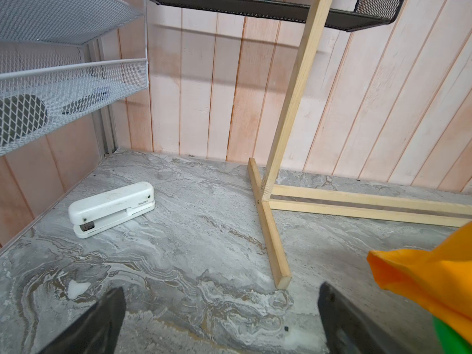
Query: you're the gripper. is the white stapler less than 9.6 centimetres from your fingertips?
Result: no
